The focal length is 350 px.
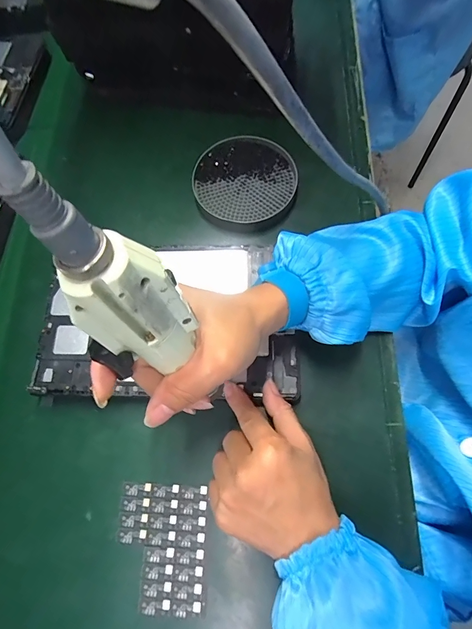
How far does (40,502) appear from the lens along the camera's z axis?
31.0 cm

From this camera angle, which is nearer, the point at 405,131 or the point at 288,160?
the point at 288,160

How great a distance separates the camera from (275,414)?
0.282 m

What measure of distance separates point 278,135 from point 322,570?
0.439 m

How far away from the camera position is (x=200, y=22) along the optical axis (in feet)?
1.154

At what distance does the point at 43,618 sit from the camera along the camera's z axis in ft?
0.911

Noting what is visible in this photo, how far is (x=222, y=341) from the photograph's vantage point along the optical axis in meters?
0.200

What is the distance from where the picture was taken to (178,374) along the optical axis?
196mm

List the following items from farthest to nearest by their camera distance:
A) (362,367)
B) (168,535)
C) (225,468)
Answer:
(362,367) > (168,535) > (225,468)

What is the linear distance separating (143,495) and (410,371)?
32.9cm

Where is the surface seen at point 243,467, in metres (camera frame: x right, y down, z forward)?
(0.005, 0.107, 0.244)

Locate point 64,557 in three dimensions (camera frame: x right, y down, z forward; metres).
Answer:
(-0.144, 0.203, 0.292)

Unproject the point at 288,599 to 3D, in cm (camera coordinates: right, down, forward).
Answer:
(3.5, 18.8, 23.0)

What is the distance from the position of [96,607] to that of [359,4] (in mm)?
922

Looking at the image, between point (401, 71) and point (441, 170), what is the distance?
547 mm

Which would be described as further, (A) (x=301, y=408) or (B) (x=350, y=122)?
(B) (x=350, y=122)

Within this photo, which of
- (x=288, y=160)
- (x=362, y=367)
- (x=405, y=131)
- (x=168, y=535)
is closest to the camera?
(x=168, y=535)

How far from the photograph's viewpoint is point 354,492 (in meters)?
0.292

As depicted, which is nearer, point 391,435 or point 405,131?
point 391,435

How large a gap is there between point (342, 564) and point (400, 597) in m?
0.035

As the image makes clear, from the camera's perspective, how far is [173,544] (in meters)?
0.290

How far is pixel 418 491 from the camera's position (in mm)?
333

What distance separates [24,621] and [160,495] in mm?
137
